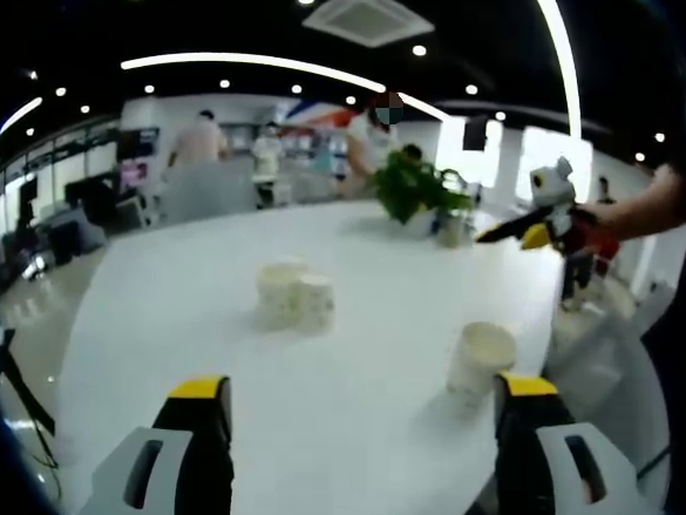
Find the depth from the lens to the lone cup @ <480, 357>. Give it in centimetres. 20.3 centimetres
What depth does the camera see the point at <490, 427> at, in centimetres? 20.7 centimetres
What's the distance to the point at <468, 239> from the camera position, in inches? 32.9 inches
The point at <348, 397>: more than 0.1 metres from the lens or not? Yes
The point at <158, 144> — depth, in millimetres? 3427 millimetres
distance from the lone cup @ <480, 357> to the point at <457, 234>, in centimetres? 67.9 centimetres
